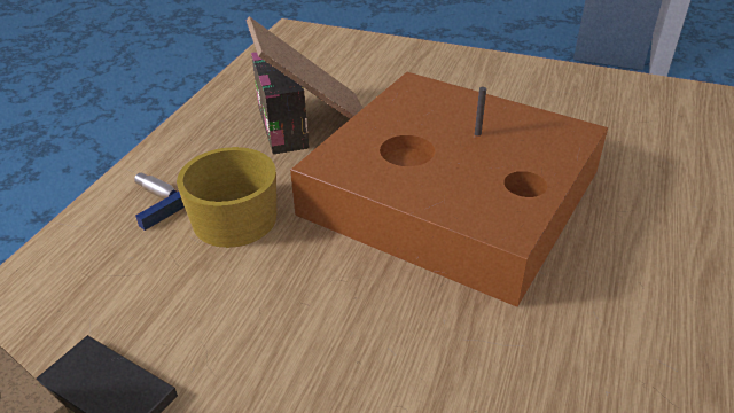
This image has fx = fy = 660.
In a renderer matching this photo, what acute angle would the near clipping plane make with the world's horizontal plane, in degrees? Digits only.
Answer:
51
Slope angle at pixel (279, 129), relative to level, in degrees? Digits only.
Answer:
90
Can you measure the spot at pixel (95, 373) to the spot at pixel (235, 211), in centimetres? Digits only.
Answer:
15.1
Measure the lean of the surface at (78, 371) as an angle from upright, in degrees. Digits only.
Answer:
90
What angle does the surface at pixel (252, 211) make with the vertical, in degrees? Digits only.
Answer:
5
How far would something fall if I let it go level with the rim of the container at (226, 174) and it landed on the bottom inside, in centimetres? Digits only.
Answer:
4.3
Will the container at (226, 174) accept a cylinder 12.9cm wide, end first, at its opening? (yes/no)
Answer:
no
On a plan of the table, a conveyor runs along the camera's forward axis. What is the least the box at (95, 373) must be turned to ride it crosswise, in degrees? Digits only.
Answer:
32
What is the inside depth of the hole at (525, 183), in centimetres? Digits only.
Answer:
2.0
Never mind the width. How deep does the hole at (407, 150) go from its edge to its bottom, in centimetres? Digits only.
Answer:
1.4
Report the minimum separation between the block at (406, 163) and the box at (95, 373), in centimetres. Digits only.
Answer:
18.5
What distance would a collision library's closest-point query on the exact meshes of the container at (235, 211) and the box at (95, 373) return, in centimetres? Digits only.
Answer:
11.7
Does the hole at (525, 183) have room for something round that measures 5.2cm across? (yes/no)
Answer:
no
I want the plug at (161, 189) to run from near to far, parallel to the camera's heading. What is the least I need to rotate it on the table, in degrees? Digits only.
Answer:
55
